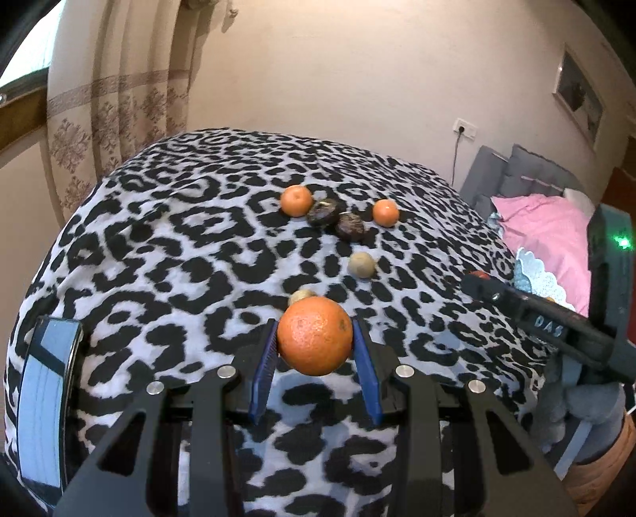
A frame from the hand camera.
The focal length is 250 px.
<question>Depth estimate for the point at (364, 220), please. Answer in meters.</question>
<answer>It's 0.340m away.</answer>
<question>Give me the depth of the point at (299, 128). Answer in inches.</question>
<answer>About 43.9in.</answer>
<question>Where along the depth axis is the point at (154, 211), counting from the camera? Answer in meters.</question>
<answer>Looks like 0.232m.</answer>
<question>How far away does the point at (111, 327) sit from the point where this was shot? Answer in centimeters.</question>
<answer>About 14.1cm.</answer>
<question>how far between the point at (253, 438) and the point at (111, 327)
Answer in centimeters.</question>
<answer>I get 14.0cm.</answer>
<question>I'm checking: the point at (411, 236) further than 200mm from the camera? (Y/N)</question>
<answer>Y</answer>
